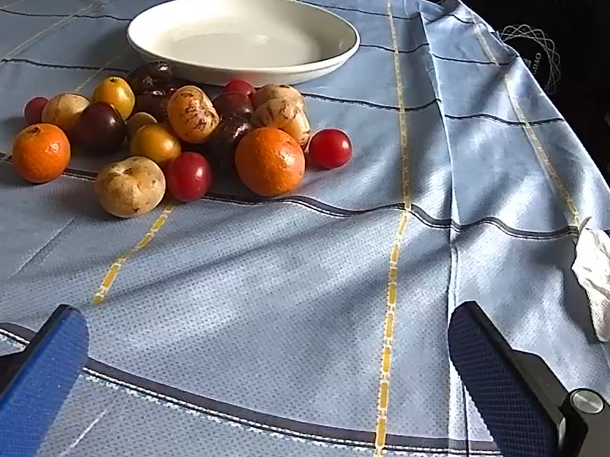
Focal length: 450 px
- estimated width of the tan fruit near (130, 186): 4.5 centimeters
